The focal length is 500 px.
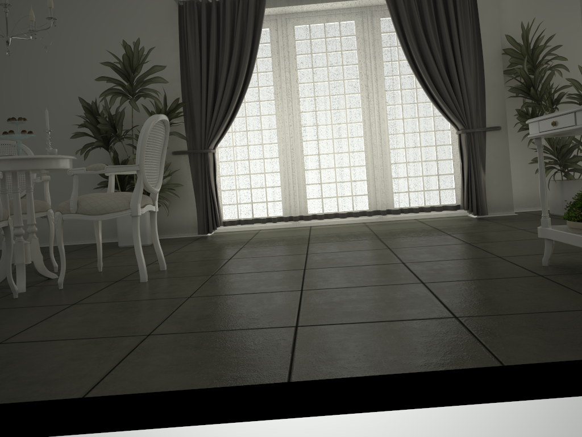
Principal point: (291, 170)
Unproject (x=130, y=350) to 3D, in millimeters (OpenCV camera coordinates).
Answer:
(-581, 647, 1814)

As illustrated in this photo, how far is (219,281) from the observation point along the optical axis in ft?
9.68

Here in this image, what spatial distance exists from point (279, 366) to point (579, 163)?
17.7 ft

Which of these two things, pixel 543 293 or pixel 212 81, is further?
pixel 212 81

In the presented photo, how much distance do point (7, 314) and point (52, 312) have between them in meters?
0.24

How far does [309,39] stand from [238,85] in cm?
96

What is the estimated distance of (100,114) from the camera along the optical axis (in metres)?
5.41

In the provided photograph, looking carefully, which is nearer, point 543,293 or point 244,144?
point 543,293

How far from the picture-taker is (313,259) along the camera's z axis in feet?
11.5

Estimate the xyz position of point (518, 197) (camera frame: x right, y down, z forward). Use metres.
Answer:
(2.61, 0.30, 5.77)

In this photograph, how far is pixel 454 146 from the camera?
543 cm

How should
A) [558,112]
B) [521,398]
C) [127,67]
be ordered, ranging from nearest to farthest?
[521,398] → [558,112] → [127,67]

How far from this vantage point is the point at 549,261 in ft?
9.02

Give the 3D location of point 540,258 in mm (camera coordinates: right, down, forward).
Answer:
(1475, 513, 2964)

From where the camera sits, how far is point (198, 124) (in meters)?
5.42

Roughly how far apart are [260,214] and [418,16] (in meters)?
2.72

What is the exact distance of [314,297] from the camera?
2395 mm

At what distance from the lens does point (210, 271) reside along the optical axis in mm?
3315

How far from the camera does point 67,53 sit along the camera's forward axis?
5.77m

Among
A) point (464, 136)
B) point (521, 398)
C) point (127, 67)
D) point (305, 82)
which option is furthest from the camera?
point (305, 82)

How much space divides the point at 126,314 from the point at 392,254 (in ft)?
6.13

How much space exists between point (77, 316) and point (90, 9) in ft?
14.5

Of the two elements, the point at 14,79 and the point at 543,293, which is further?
the point at 14,79
